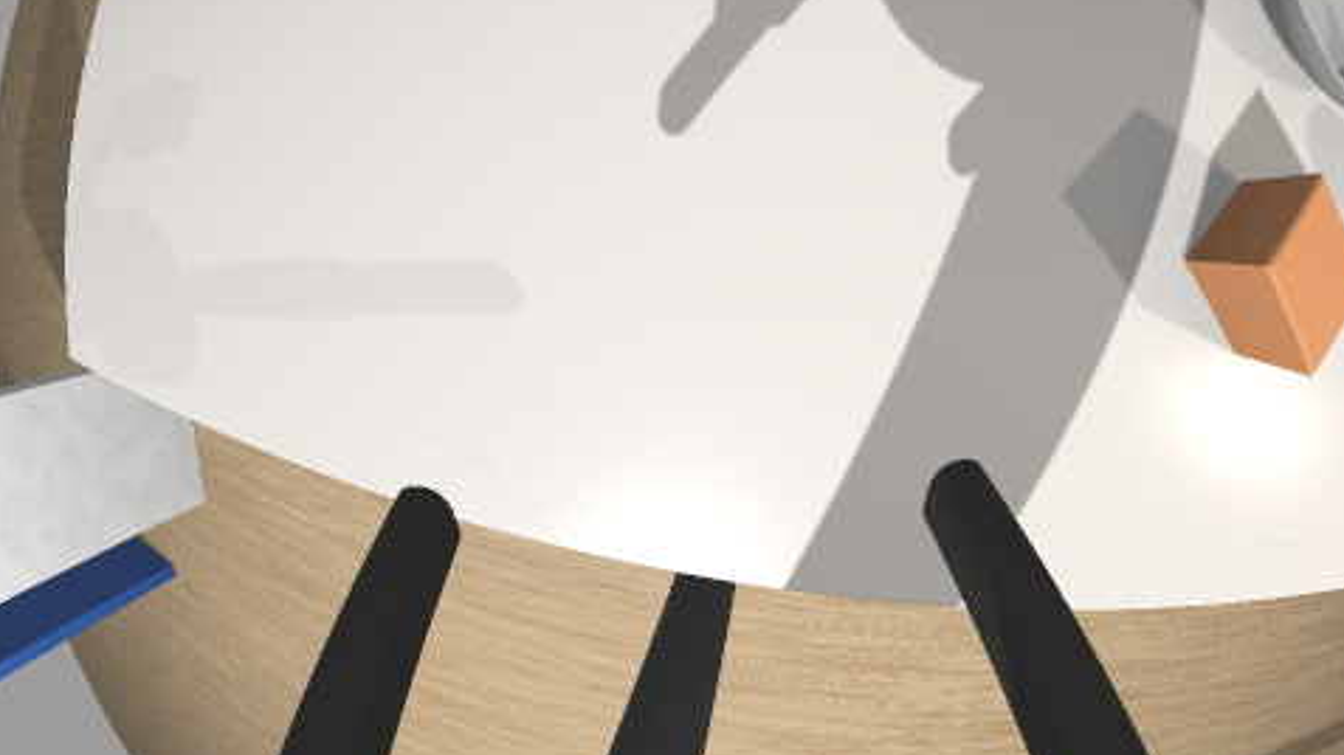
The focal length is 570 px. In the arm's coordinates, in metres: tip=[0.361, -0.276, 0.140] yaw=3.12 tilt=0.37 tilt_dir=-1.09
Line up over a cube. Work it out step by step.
Cube: at (1280, 271)
Spot straight below the gripper: (737, 385)
Error right in the picture ≈ 0.172 m
Error up in the picture ≈ 0.040 m
Picture right, in the arm's axes = (cos(yaw), sin(yaw)) = (cos(3.12), sin(3.12)) = (-1.000, 0.022)
Picture up, in the arm's axes = (-sin(yaw), cos(yaw)) = (-0.022, -1.000)
Move = error right * picture right + error up * picture up = 0.172 * (-1.000, 0.022) + 0.040 * (-0.022, -1.000) = (-0.173, -0.036) m
Goal = tip + move = (0.361, -0.276) + (-0.173, -0.036) = (0.188, -0.312) m
Length of the move = sqrt((-0.173)^2 + (-0.036)^2) = 0.177 m
Already lined up (within 0.02 m)? 0.177 >= 0.02, so no
